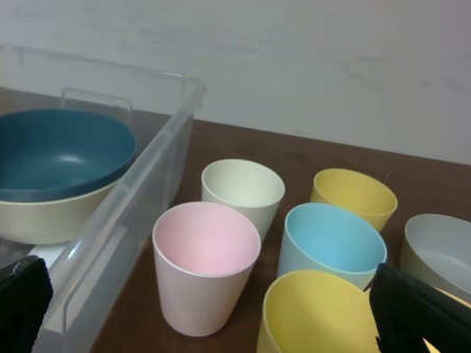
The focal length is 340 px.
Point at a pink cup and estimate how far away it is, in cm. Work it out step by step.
Location: (206, 243)
Opposite edges: (202, 202), (216, 331)
Apparent span = sqrt((216 - 202)^2 + (331 - 202)^2) = 130 px
True span: about 10.0 cm
Depth = focal length * true span / apparent span = 340 * 10.0 / 130 = 26.2 cm
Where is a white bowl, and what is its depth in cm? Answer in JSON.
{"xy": [455, 255], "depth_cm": 36.6}
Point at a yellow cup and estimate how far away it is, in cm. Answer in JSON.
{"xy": [345, 188], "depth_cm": 35.1}
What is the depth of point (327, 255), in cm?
30.1
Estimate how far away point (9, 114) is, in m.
0.355
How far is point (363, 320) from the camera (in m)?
0.209
